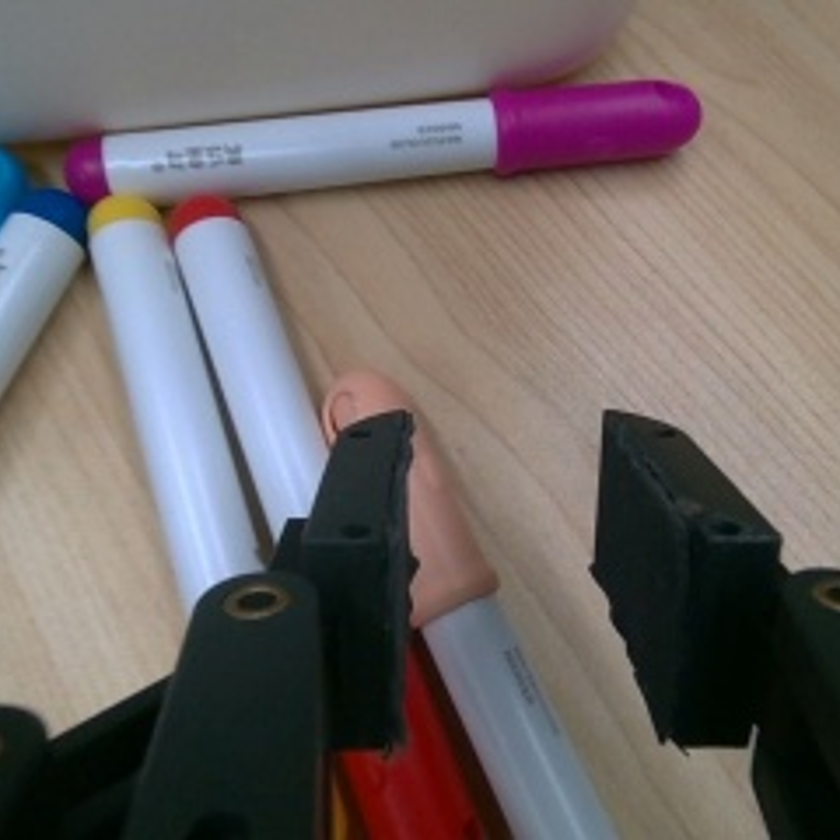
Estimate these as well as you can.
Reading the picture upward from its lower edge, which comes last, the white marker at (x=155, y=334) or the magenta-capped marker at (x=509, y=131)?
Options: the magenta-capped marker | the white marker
the magenta-capped marker

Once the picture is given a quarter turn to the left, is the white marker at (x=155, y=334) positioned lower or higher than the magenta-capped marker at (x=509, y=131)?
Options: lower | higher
lower

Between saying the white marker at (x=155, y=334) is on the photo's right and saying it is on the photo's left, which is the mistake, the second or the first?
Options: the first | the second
the first

